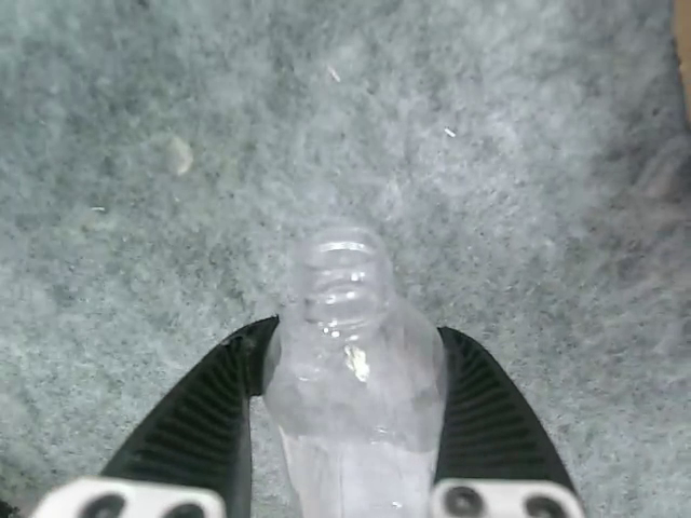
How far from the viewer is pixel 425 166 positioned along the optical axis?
13.1 centimetres

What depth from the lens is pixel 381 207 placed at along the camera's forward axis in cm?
13.6

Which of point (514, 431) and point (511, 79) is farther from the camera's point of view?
point (511, 79)

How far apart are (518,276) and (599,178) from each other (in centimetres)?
3.5

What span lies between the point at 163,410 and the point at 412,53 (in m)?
0.097

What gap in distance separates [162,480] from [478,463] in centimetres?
5.2

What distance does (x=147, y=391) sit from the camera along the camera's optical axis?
164mm

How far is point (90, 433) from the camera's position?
6.84 inches

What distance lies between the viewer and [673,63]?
119mm

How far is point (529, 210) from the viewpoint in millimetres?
137

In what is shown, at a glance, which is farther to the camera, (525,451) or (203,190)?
(203,190)

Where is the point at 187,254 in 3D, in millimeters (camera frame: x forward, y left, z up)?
(141, 49, 2)

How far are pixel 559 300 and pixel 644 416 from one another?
0.196 feet

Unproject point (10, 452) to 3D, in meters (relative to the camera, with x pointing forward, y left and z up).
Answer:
(0.178, 0.128, -0.071)

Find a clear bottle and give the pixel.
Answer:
(351, 378)

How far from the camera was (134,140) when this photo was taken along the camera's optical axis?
12.7 cm

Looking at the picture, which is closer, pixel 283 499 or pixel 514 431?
pixel 514 431

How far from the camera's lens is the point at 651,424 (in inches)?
6.75
